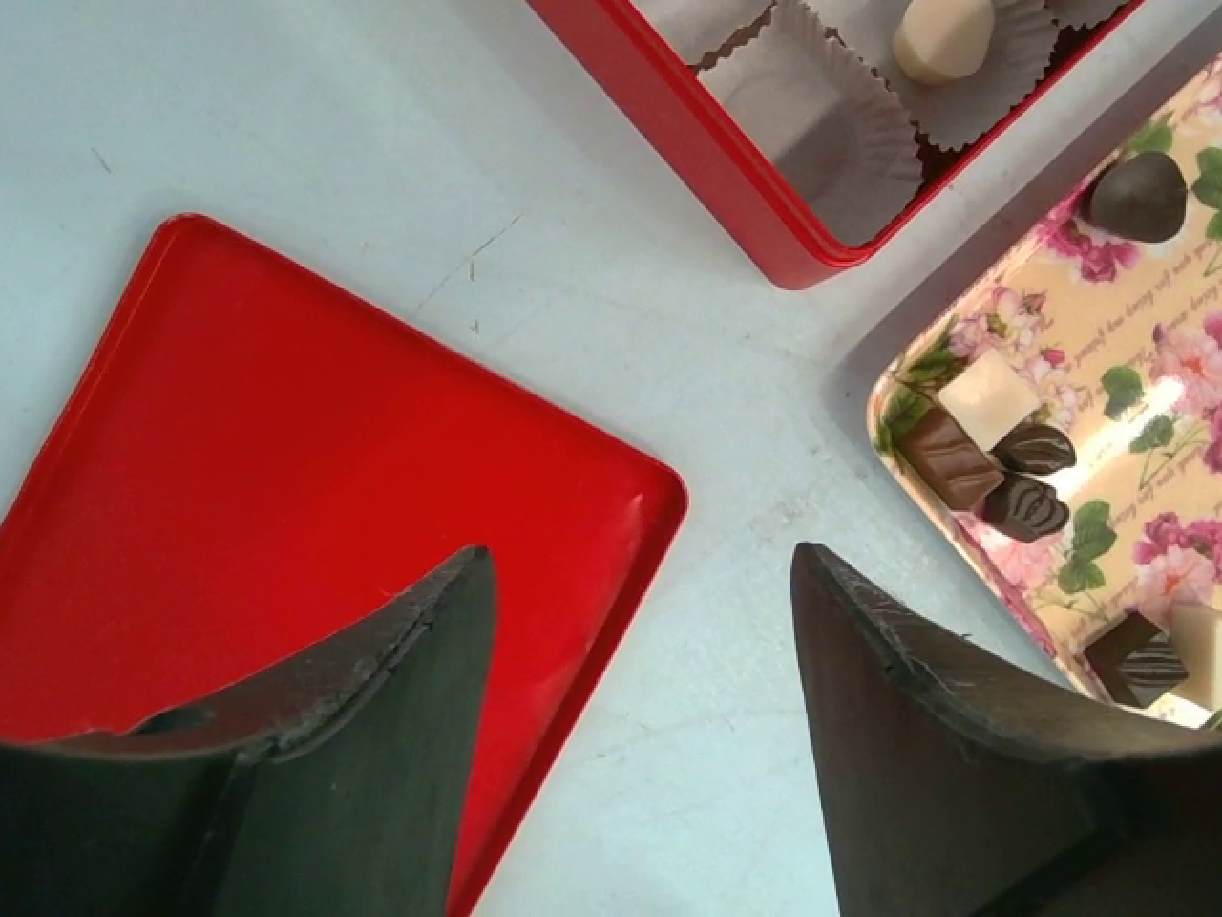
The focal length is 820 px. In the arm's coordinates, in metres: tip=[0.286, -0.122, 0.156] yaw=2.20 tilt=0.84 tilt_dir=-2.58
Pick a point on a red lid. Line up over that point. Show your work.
Red lid: pixel (256, 480)
Going straight down, the gripper lands at: (613, 489)
Offset right in the image: about -0.124 m
Offset up in the image: about 0.005 m
Image right, in the arm's axes = (cos(yaw), sin(yaw)) = (cos(2.20), sin(2.20)) = (-0.589, 0.808)
Image up, in the arm's axes = (-sin(yaw), cos(yaw)) = (-0.808, -0.589)
Move = offset right * image right + offset up * image up = -0.124 * (-0.589, 0.808) + 0.005 * (-0.808, -0.589) = (0.069, -0.103) m
New position = tip + move = (0.286, -0.122) + (0.069, -0.103) = (0.355, -0.225) m
Length of the move = sqrt(0.069^2 + (-0.103)^2) = 0.124 m
Lined up to begin with (within 0.02 m)? 0.124 >= 0.02, so no
